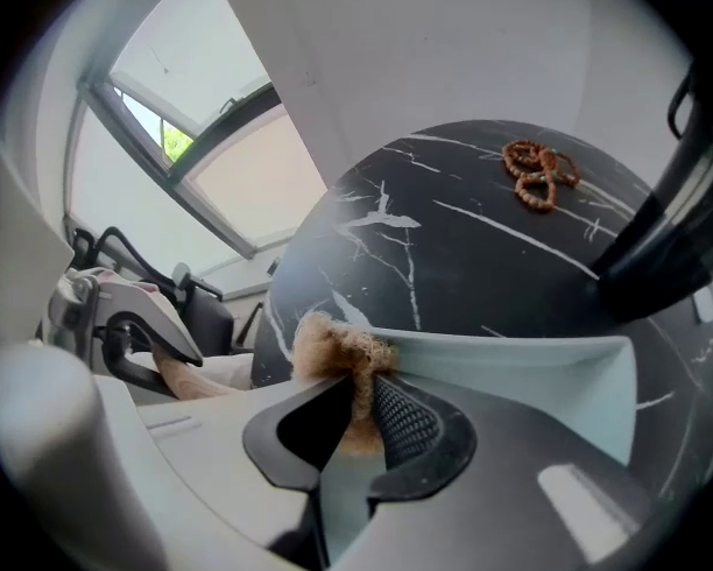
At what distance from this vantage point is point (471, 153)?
191 millimetres

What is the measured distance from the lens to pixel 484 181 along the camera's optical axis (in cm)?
16.0

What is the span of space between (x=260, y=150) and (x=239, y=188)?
30.1cm

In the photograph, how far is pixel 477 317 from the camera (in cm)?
10.7

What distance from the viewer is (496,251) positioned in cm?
12.2

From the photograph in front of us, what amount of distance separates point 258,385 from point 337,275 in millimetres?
126

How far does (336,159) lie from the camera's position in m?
0.52

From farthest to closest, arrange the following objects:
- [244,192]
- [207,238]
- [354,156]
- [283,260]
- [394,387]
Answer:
[207,238] → [244,192] → [354,156] → [283,260] → [394,387]

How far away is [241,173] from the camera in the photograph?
817 mm

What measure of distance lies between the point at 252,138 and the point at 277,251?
787 millimetres

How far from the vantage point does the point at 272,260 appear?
1.26m

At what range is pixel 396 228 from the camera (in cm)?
16.4

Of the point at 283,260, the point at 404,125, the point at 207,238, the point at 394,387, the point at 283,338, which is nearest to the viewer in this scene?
the point at 394,387

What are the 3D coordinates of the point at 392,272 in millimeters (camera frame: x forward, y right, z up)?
(145, 30, 11)

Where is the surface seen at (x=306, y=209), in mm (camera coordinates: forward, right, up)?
(1075, -324, 497)

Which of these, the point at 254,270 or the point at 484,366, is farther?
the point at 254,270

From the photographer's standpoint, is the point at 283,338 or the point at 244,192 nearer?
the point at 283,338

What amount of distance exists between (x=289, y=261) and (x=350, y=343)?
126 mm

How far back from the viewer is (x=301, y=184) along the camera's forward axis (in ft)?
3.01

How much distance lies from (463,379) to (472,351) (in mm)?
21

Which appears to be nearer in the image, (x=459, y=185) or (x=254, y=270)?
(x=459, y=185)

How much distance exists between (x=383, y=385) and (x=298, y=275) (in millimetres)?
132

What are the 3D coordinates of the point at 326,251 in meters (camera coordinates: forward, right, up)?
(0.180, -0.031, 0.036)
